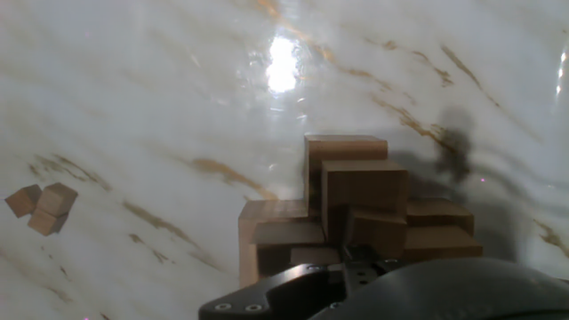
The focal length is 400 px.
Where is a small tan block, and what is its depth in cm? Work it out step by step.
Location: (22, 200)
Edges: (19, 189), (32, 210)
Size in the image = sqrt((32 - 19)**2 + (210 - 189)**2) = 25 px
Real size ~ 2.0 cm
Depth = focal length * real size / size in the image = 400 * 2.0 / 25 = 32.0 cm
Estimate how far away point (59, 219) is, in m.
0.35
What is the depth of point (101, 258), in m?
0.37
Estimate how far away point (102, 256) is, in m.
0.37
